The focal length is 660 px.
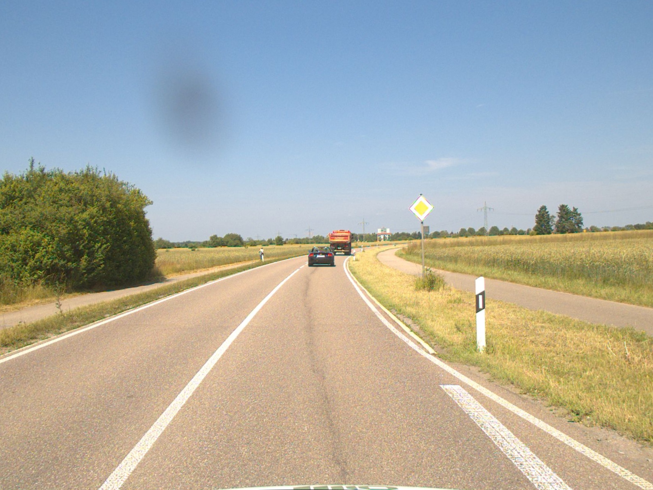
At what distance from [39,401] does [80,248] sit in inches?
978

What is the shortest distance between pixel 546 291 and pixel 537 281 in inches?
105

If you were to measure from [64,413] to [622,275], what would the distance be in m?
18.4

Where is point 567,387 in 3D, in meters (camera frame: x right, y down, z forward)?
(2.57, 1.45, 7.11)

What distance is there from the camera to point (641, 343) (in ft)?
33.3

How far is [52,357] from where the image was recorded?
9.03m

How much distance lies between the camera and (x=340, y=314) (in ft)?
48.1

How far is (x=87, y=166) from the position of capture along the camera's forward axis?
32.5 m

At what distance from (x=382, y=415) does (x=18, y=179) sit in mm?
29908

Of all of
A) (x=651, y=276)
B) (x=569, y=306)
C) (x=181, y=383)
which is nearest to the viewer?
(x=181, y=383)

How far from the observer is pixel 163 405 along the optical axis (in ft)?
20.7

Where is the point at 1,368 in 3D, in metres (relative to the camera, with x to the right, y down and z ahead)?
(-4.11, 1.49, 8.24)

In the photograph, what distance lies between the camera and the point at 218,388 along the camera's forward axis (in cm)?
708

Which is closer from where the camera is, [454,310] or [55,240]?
[454,310]

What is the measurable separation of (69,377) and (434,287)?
14.9 metres

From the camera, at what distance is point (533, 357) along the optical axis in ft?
30.2

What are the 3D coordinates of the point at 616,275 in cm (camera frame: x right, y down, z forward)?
(903, 92, 2082)

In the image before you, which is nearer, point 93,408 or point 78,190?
point 93,408

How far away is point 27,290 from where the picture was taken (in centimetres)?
2670

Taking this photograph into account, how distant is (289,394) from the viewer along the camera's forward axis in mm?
6786

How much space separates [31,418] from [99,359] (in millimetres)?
3046

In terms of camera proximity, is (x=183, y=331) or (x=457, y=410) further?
(x=183, y=331)

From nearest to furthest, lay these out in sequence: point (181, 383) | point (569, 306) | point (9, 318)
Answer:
point (181, 383) < point (569, 306) < point (9, 318)
